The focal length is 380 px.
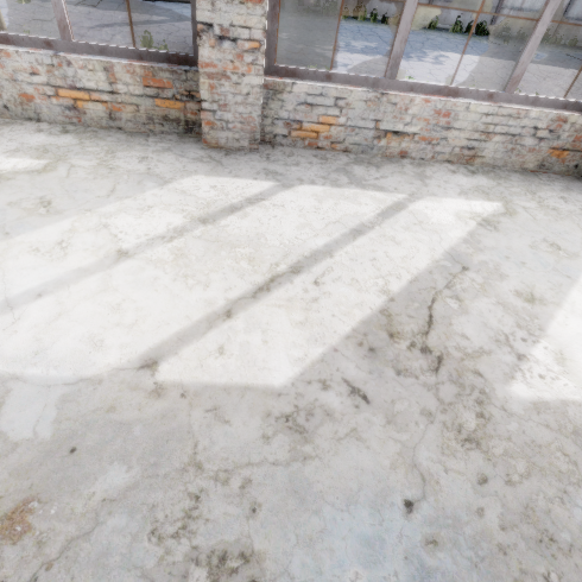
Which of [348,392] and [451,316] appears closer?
[348,392]

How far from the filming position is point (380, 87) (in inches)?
152

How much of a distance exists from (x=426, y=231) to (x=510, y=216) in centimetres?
102

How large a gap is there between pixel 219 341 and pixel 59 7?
3462mm

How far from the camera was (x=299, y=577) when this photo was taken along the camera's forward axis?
1672mm

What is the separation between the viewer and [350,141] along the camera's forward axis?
13.7ft

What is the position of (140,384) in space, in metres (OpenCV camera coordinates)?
(-0.84, 0.51, 2.15)

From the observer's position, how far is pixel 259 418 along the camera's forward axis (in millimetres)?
2102

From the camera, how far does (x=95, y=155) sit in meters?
3.66

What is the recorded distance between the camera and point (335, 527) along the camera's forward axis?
181cm

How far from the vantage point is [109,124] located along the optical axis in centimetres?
399

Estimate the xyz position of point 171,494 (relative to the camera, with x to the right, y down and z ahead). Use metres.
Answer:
(-0.55, 0.93, 1.81)

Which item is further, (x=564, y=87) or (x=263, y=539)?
(x=564, y=87)

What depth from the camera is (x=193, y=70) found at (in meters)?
3.61

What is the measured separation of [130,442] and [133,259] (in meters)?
1.34

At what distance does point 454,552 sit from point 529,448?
29.8 inches

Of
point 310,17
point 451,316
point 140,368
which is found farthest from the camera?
point 310,17

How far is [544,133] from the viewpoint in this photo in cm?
415

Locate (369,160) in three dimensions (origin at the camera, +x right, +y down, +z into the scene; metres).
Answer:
(0.89, -1.48, 4.22)

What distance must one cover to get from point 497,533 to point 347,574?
753mm

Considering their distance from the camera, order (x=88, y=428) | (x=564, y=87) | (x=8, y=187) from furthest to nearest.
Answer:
(x=564, y=87), (x=8, y=187), (x=88, y=428)

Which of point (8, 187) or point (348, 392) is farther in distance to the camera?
point (8, 187)

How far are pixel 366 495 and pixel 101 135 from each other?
408cm
